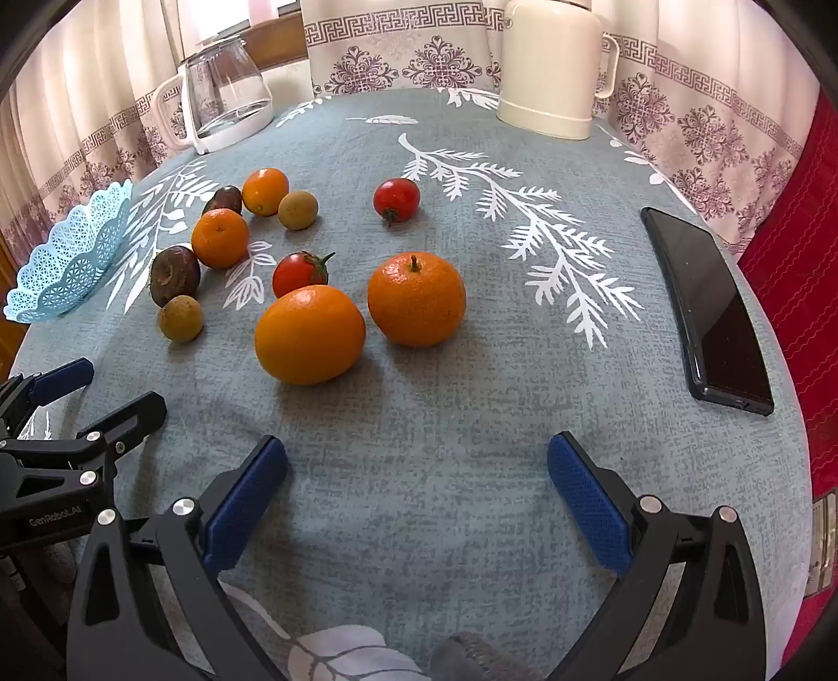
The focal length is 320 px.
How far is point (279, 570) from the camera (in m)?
0.083
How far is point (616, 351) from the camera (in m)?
0.129
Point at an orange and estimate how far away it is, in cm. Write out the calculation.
Position in the image: (417, 292)
Endpoints: (367, 299), (465, 299)
Span in pixels = 465 - 367 = 98 px
Actual span ≈ 3.9 cm
Depth = focal length × actual span / span in pixels = 320 × 3.9 / 98 = 12.7 cm
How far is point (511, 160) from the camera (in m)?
0.239
